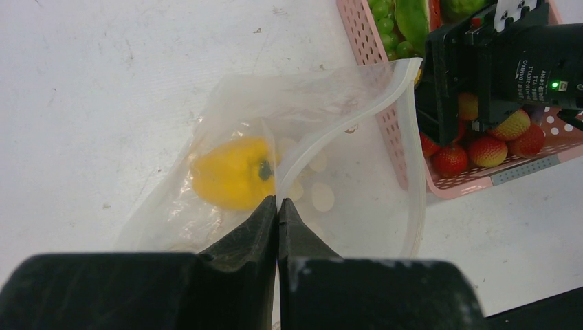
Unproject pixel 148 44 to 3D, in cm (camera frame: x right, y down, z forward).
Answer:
(-17.6, -15.5, 36.8)

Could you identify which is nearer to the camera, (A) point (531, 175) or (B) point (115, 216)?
(B) point (115, 216)

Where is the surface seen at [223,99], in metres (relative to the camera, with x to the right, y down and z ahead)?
(-0.082, -0.086, 0.368)

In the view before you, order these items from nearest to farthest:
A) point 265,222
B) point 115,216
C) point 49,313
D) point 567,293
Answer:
point 49,313 < point 265,222 < point 115,216 < point 567,293

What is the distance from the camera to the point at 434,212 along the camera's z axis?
0.37 metres

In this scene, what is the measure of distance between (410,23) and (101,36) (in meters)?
0.37

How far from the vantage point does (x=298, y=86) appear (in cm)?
37.6

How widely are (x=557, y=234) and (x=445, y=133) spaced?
27.1 centimetres

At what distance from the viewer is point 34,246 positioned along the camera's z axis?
0.33 m

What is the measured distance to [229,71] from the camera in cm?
37.3

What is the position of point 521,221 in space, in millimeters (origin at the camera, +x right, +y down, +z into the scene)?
(300, 69, 381)

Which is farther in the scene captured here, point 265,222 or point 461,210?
point 461,210

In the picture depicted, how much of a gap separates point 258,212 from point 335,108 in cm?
27.7

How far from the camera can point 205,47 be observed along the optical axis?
374 mm

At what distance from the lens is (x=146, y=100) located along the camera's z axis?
36.0 centimetres

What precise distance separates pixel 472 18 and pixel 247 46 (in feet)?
0.83

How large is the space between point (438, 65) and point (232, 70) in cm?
24.1

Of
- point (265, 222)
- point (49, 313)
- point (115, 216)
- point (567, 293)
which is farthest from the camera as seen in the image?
point (567, 293)

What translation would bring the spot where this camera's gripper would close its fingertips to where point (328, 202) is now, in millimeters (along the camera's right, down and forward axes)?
(53, 24, 213)

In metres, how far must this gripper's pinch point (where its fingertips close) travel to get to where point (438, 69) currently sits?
0.17

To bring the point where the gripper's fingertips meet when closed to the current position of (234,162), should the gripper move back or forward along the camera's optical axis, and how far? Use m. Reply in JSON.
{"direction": "forward", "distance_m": 0.127}

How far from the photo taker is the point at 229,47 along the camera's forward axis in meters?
0.38

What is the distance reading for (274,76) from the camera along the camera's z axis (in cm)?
37.6

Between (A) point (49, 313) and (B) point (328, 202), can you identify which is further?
(B) point (328, 202)

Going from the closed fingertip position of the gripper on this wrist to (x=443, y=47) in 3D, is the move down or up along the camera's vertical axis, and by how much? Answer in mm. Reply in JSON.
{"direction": "up", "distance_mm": 107}

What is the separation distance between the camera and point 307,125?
366 mm

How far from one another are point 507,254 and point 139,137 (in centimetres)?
48.0
